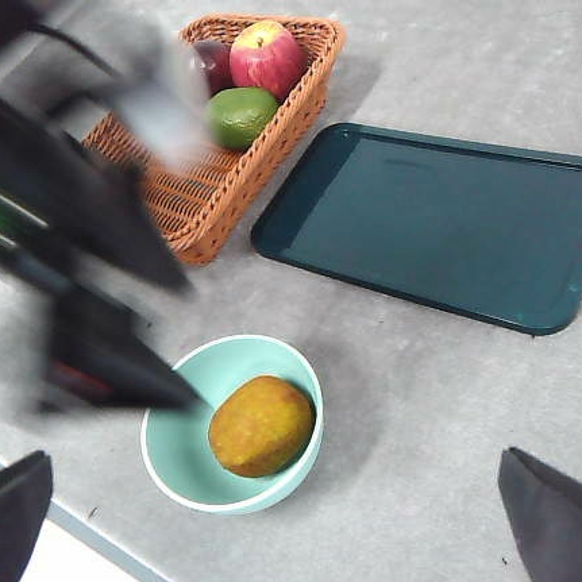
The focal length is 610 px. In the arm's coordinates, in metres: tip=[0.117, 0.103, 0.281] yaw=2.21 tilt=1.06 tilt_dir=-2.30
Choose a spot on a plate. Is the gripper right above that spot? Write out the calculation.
Plate: pixel (443, 224)
Where the gripper would land: below the image
Offset right in the image ~ 0.053 m
Offset up in the image ~ 0.304 m
Image right, in the arm's axes = (cos(yaw), sin(yaw)) = (cos(2.21), sin(2.21)) = (-0.597, 0.803)
Image up, in the arm's axes = (-sin(yaw), cos(yaw)) = (-0.803, -0.597)
Move = offset right * image right + offset up * image up = 0.053 * (-0.597, 0.803) + 0.304 * (-0.803, -0.597) = (-0.276, -0.139) m
Target = tip + move = (0.117, 0.103) + (-0.276, -0.139) = (-0.159, -0.036) m
Length of the move = sqrt((-0.276)**2 + (-0.139)**2) = 0.309 m
Lined up (within 0.02 m)? 0.309 >= 0.02, so no
